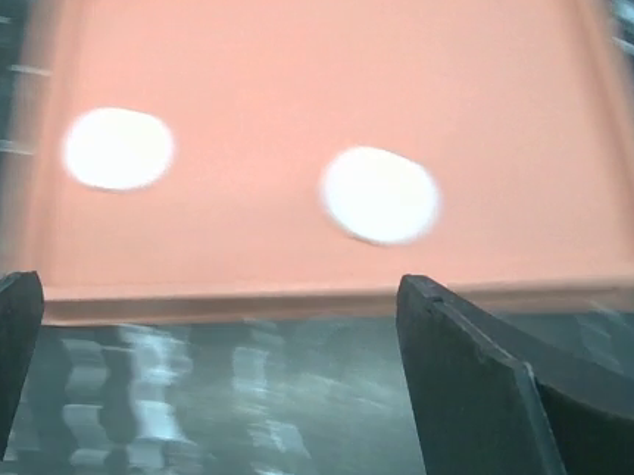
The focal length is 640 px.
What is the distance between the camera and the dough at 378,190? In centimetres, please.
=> Around 36.5 cm.
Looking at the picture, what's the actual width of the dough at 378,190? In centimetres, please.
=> Around 6.8 cm.
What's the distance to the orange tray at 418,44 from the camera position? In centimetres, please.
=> Around 40.1 cm.
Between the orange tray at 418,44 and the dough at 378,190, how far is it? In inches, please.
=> Around 4.1 in.
